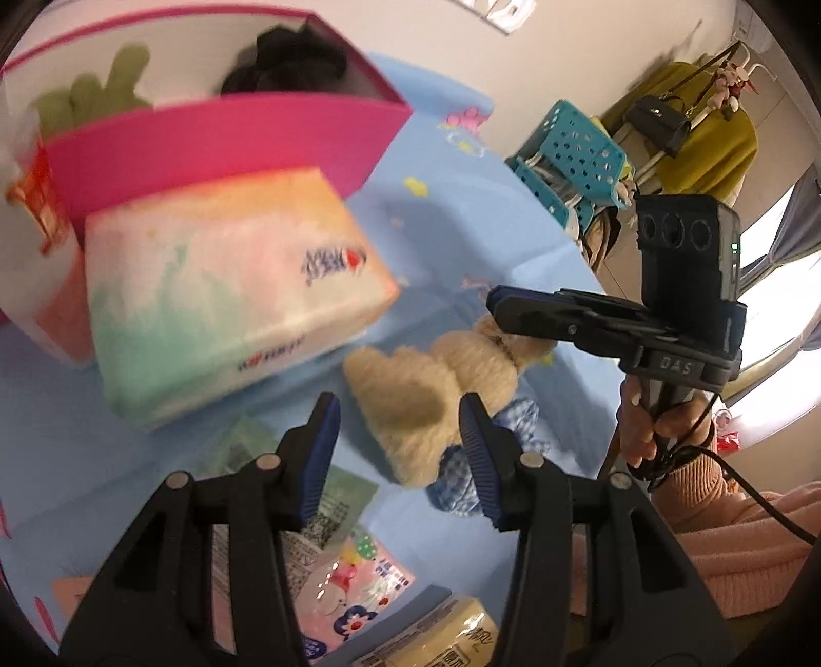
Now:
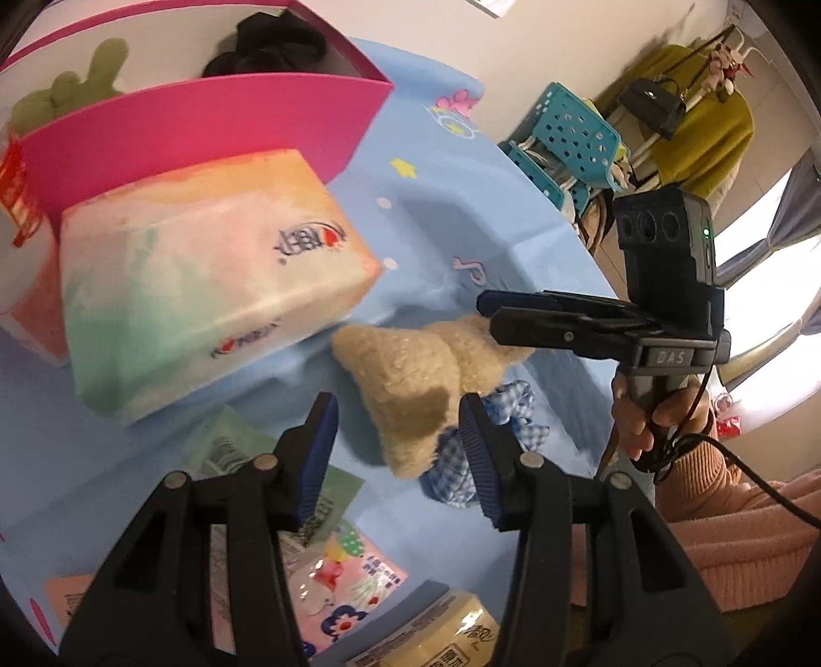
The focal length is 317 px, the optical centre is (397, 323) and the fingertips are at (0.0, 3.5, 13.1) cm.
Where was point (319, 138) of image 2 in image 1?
[339, 157]
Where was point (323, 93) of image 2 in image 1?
[345, 115]
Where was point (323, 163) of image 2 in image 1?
[342, 182]
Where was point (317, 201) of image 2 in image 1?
[339, 222]
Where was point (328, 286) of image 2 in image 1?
[350, 306]
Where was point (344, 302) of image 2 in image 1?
[363, 321]
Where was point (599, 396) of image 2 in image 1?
[599, 414]
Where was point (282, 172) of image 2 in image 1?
[305, 192]
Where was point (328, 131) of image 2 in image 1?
[348, 151]
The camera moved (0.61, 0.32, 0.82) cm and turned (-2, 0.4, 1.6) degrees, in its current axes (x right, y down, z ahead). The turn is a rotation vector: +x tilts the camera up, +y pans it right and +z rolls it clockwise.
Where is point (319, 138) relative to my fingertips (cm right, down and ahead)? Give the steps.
Same point in image 1: (339, 157)
Lens distortion: too large to triangulate
Depth ≈ 14.7 cm
Right of the camera ≈ -4.3 cm
Down from the camera ≈ -10.0 cm
From the fingertips = (right, down, depth) − fingertips = (-4.3, -10.0, 14.7) − (0.0, 3.5, 13.1) = (-4.3, -13.5, 1.6) cm
Would the fingertips close on that exact spot? no
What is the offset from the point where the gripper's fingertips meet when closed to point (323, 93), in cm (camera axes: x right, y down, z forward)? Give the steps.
Same point in image 1: (345, 115)
Lens distortion: too large to triangulate
Depth ≈ 11.7 cm
Right of the camera ≈ -3.5 cm
Down from the camera ≈ -10.8 cm
From the fingertips = (right, down, depth) − fingertips = (-3.5, -10.8, 11.7) − (0.0, 3.5, 13.1) = (-3.5, -14.3, -1.4) cm
Would the fingertips close on that exact spot? no
